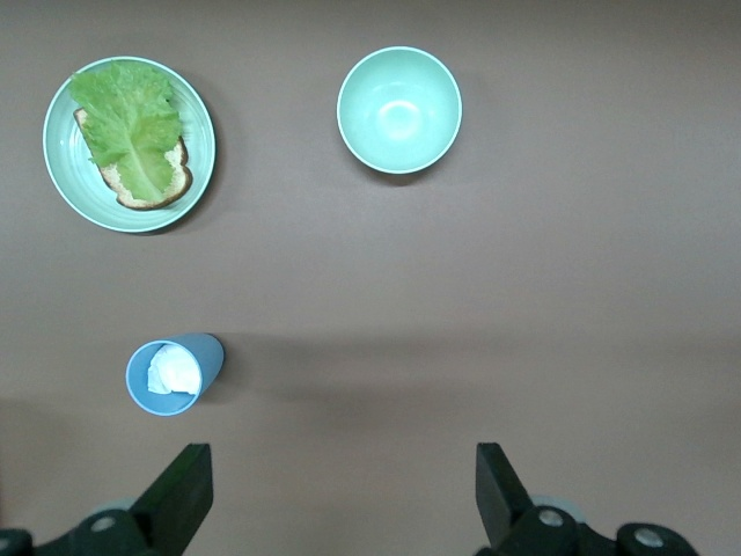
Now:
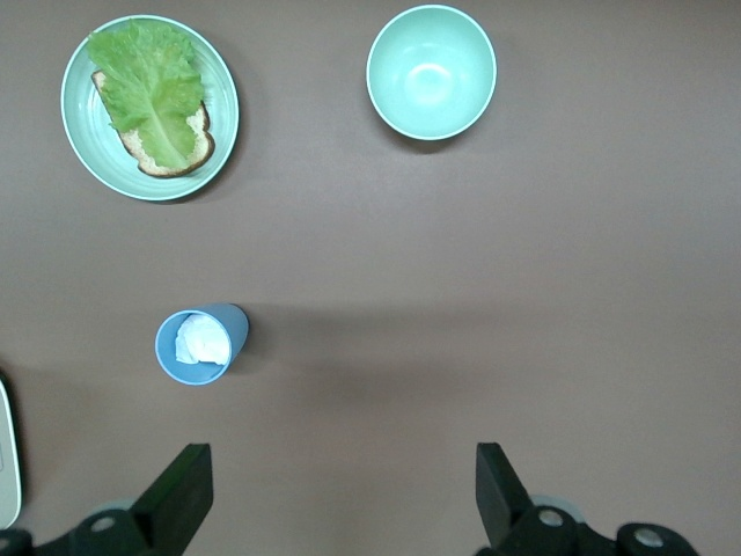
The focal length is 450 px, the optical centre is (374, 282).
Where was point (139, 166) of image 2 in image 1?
[118, 198]
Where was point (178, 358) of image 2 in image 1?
[150, 388]
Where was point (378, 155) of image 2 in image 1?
[351, 188]
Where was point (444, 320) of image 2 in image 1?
[418, 348]
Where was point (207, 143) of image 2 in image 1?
[185, 176]
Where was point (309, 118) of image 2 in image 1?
[284, 152]
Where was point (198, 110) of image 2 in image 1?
[176, 145]
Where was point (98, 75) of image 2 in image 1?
[81, 113]
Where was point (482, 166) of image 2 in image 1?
[452, 197]
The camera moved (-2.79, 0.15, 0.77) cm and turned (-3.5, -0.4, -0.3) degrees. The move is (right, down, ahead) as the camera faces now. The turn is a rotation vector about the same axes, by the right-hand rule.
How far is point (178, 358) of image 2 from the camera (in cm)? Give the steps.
Same point in image 1: (150, 388)
Lens distortion: small
Corrected for the turn = (150, 388) rotated by (3.5, 0.4, 0.3) degrees = (156, 358)
Disparity in x = 156 - 178 = -22 px
Pixels from centre = 156 - 374 = -218 px
Depth = (focal length * move right - pixels from centre * move ahead) / disparity = (450 * (-2.79) - (-218) * 0.77) / (-22) = (-1255.5 - (-167.86)) / (-22) = -1087.64 / (-22) = 49.4 cm
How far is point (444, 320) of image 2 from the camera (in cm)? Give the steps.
Same point in image 1: (418, 348)
Lens distortion: small
Corrected for the turn = (418, 348) rotated by (3.5, 0.4, 0.3) degrees = (421, 320)
Disparity in x = 421 - 444 = -23 px
Pixels from centre = 421 - 374 = 47 px
Depth = (focal length * move right - pixels from centre * move ahead) / disparity = (450 * (-2.79) - 47 * 0.77) / (-23) = (-1255.5 - 36.19) / (-23) = -1291.69 / (-23) = 56.2 cm
